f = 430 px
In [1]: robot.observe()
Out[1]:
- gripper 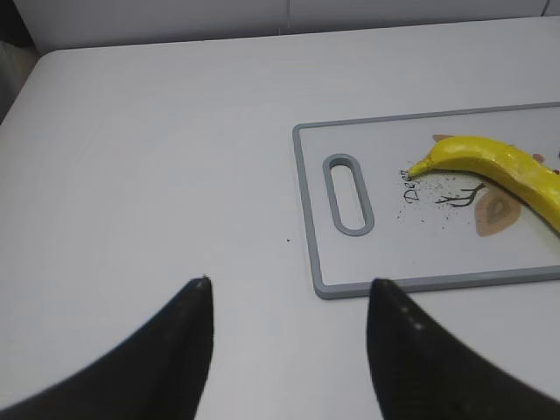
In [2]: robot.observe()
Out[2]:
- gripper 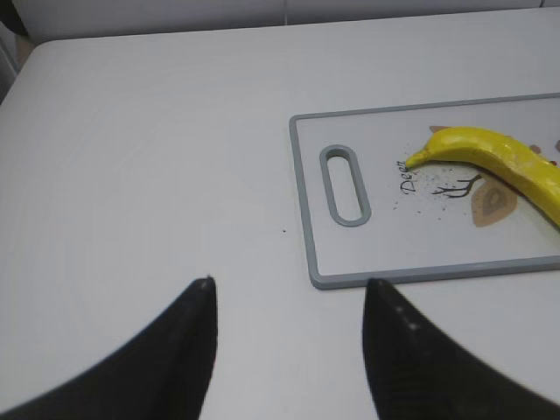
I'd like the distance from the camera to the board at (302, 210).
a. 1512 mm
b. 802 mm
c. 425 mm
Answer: c
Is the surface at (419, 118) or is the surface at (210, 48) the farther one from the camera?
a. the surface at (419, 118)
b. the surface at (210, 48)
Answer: b
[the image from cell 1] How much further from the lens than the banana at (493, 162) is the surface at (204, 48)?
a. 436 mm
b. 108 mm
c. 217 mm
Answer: c
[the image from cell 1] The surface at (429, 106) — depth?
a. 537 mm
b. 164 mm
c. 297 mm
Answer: a
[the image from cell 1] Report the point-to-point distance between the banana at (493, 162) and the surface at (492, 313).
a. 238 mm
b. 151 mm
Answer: b
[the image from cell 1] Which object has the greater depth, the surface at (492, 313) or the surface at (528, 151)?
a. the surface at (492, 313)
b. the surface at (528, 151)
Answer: b
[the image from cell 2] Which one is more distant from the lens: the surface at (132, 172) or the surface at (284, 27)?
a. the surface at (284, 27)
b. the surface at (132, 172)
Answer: a
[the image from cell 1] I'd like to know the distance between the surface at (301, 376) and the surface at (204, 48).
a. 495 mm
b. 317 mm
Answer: a
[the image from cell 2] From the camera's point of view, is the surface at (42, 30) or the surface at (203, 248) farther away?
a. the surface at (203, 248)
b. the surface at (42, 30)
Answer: b
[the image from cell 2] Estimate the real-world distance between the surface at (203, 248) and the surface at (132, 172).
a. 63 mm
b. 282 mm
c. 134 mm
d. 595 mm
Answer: c
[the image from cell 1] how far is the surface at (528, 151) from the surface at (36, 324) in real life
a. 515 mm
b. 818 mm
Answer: a
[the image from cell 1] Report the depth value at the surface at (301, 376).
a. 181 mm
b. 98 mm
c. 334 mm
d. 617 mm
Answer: c
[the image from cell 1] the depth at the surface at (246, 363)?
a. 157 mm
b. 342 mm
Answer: b
